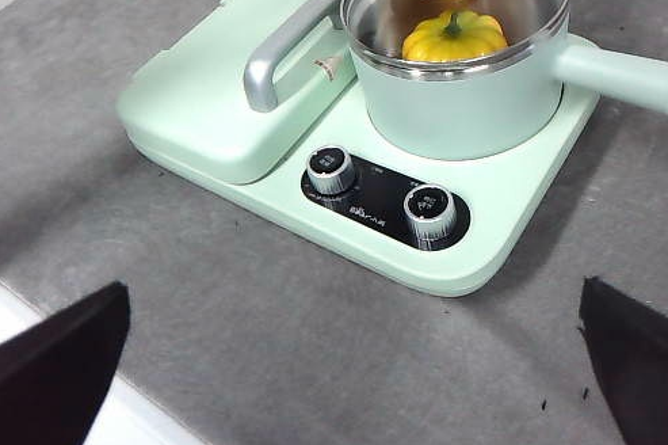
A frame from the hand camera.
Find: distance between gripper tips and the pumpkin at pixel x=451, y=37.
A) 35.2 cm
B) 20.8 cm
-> A
